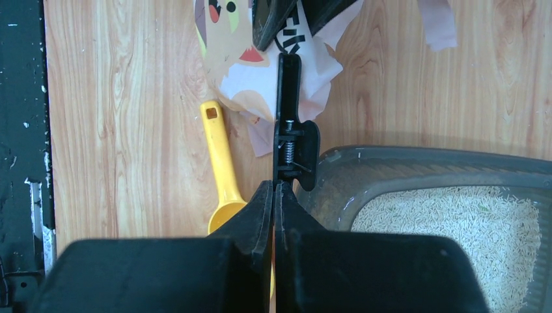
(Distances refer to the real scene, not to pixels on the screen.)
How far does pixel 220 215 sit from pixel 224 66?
0.153 metres

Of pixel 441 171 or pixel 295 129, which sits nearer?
pixel 295 129

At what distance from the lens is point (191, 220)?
33.1cm

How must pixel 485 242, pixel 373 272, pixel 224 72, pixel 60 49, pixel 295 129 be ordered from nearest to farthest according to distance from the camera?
1. pixel 373 272
2. pixel 295 129
3. pixel 224 72
4. pixel 60 49
5. pixel 485 242

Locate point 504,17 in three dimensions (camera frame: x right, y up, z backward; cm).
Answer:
(28.9, 17.1, -34.5)

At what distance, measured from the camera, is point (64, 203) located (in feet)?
1.039

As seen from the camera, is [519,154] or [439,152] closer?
[439,152]

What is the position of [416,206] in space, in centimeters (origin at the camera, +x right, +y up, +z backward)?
(17.9, -6.4, -34.7)

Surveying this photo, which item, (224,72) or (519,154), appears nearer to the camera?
(224,72)

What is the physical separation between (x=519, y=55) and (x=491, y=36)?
1.80 inches

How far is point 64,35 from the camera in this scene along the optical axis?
0.996ft

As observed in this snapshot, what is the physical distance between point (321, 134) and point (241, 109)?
0.144m

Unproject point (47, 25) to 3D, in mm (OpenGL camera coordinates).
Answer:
(-246, 141, -301)

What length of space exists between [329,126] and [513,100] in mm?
244

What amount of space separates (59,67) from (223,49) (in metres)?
0.214

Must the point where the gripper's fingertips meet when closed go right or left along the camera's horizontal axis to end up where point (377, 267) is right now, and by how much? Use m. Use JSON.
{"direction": "right", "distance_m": 0.018}

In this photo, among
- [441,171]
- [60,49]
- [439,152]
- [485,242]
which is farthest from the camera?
[485,242]

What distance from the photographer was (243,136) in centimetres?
32.9

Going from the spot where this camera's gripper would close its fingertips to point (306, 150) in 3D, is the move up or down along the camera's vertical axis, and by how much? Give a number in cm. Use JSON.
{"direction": "up", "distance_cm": 2.0}

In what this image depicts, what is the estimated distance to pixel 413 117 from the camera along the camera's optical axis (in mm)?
345

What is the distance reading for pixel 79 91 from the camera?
309mm

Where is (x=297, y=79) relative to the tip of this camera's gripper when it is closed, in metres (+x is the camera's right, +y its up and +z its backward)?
(0.018, 0.056, 0.008)

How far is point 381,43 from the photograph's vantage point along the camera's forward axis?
33.5 centimetres

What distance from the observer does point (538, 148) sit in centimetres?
36.2

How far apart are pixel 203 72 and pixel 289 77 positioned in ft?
0.676

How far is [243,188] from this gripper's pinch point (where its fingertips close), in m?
0.188

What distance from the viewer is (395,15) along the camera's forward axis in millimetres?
334
